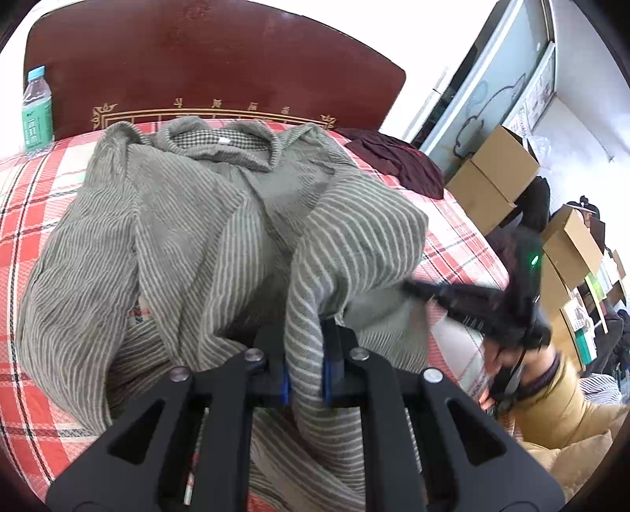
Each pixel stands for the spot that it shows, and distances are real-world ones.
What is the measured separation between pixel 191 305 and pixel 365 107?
59.6 centimetres

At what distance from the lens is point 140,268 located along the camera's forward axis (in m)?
0.164

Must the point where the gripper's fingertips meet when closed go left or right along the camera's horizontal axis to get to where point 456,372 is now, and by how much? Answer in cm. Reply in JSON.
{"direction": "right", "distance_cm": 18.3}

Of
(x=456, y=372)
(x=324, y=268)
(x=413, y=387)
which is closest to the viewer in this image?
(x=413, y=387)

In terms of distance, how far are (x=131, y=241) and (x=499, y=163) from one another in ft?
4.826

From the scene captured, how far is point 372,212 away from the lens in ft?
0.374

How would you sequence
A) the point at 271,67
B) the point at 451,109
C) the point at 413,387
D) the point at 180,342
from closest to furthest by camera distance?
the point at 413,387 → the point at 180,342 → the point at 271,67 → the point at 451,109

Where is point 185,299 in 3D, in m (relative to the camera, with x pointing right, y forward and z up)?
(-0.094, 0.167, -0.037)

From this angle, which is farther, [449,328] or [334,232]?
[449,328]

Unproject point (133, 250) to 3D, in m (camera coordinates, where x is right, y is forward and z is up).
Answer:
(-0.152, 0.172, 0.001)

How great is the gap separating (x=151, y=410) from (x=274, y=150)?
13.06 inches

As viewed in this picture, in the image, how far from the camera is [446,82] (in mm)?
595

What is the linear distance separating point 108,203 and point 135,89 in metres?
0.226

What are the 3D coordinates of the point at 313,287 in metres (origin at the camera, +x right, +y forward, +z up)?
(0.002, 0.094, -0.014)

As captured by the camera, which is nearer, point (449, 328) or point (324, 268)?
point (324, 268)

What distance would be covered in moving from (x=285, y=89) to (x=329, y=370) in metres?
0.490

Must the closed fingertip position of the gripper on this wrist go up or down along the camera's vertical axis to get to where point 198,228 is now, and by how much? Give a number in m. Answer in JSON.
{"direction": "up", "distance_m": 0.056}

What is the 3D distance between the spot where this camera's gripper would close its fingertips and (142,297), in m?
0.132

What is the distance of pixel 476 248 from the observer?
0.490 m

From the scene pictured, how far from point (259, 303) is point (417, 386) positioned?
120mm

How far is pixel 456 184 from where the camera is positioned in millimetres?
1162

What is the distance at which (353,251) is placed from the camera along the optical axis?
0.104m

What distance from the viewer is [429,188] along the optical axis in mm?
526

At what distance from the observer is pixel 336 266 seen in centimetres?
10.0

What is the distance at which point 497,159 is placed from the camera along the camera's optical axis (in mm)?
925

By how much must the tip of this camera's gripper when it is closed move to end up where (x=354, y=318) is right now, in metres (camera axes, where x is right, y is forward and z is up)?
(0.040, 0.067, -0.022)
